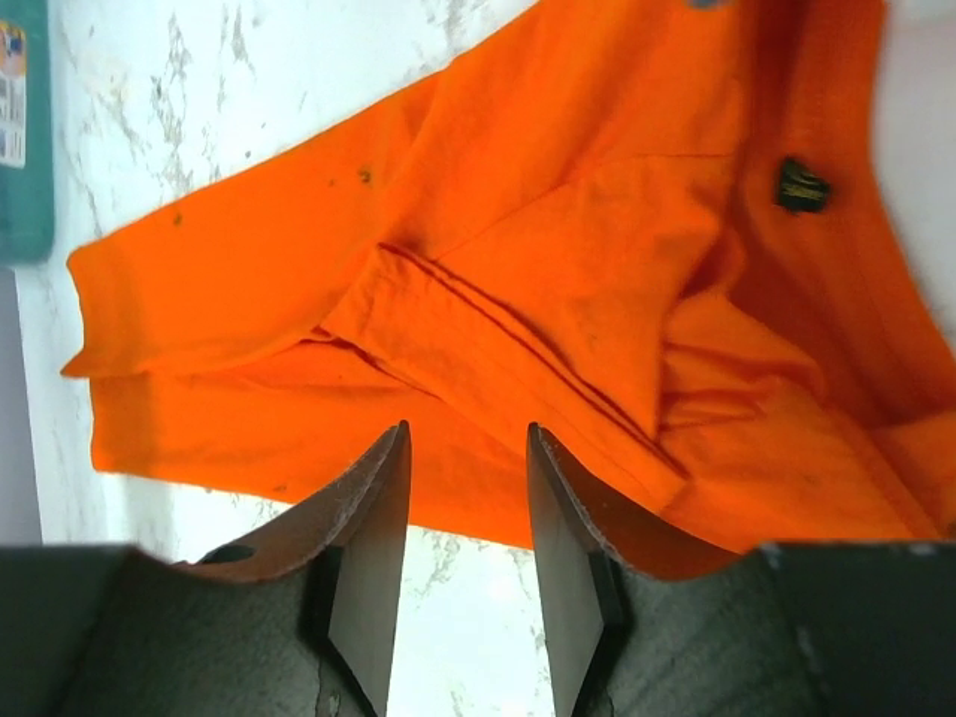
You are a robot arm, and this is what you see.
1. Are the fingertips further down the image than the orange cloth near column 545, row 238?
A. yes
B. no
A
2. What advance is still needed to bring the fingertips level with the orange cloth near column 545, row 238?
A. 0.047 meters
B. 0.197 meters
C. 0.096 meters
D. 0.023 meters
C
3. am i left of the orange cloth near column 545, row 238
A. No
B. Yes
B
